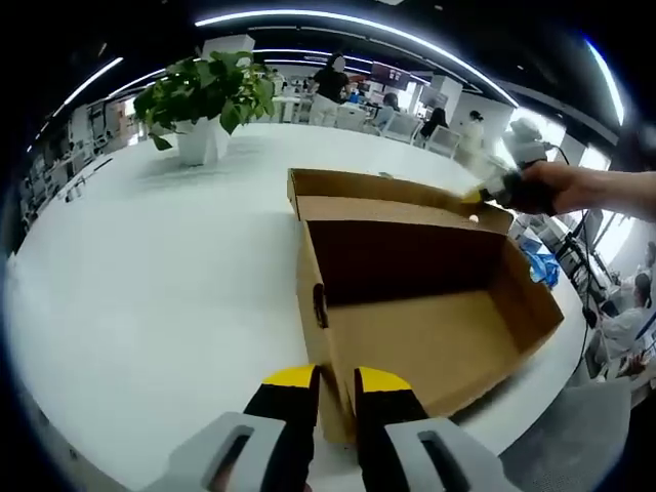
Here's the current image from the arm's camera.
> What's the length of the vector from the white table at x=154, y=297 to the spot at x=490, y=210 (mm)?
485 mm
> Is the spot at x=418, y=246 nearer the camera than the spot at x=490, y=210, or is it the reverse?
the spot at x=418, y=246
> Depth of the white table at x=154, y=297 from the viewer (mm)?
176 mm
> I'd like the distance from the camera to the spot at x=416, y=236. Report lengths in mm.
190 mm
> Which object lies further away from the lens, the spot at x=353, y=354 or the spot at x=406, y=172?
the spot at x=406, y=172
> distance from camera to the spot at x=216, y=226 (mm)?
272 mm
> What depth would a depth sensor at the camera report for the spot at x=502, y=166 (mm)?
2934 mm
